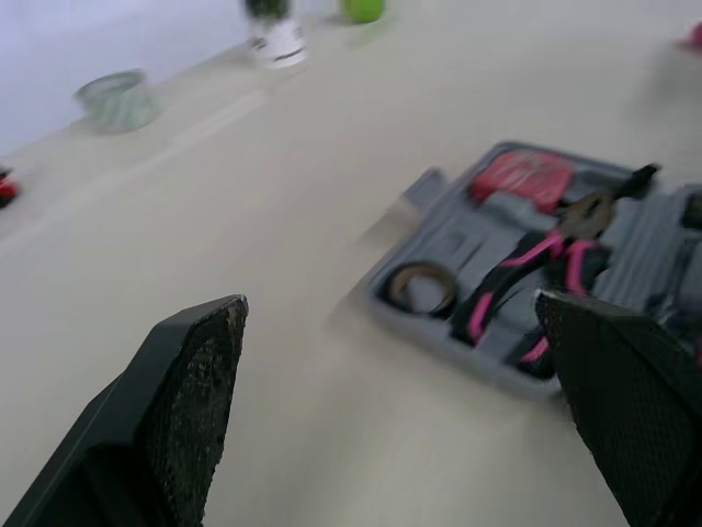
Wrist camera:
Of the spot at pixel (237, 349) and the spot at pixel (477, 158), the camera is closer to the spot at pixel (237, 349).
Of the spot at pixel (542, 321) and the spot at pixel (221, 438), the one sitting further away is the spot at pixel (542, 321).
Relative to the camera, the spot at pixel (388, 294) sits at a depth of 25.0cm.
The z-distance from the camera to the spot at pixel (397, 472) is 19.2cm.
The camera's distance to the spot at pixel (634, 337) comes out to 7.0cm.
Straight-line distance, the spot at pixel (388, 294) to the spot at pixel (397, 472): 9.6cm.
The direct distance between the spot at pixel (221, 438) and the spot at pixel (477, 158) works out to 32.5cm.
